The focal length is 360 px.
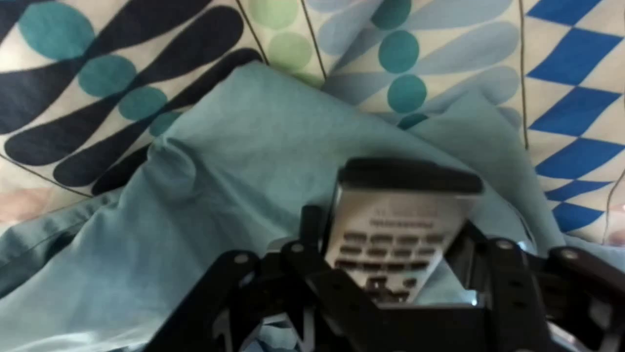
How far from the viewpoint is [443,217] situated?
135mm

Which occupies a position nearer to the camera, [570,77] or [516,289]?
[516,289]

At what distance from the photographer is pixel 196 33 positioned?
0.13 m

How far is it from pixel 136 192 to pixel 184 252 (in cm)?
3.1

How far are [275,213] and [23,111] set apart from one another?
103 mm

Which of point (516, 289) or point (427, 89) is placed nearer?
point (516, 289)

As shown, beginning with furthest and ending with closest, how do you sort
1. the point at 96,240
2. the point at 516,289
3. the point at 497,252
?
1. the point at 96,240
2. the point at 497,252
3. the point at 516,289

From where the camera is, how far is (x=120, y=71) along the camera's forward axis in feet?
0.45

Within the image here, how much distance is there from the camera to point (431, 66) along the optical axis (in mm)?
160

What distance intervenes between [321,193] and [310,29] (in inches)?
2.59

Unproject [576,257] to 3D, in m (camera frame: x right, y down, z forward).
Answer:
(0.082, 0.025, 0.113)

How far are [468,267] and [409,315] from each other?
54mm

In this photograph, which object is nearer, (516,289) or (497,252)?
(516,289)

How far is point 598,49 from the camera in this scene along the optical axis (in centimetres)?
15.4

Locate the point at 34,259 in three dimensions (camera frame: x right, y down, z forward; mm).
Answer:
(-123, 35, 157)

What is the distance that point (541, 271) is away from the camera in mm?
117

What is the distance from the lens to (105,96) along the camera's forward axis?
0.458ft

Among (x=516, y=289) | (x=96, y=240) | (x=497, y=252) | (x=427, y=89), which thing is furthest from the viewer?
(x=427, y=89)

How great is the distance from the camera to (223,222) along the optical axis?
0.16 metres

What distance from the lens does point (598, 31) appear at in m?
0.15

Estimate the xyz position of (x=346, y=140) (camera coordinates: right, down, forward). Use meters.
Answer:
(0.013, -0.016, 0.147)

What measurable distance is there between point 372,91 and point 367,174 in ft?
0.18

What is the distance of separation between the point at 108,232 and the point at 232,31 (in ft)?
0.30
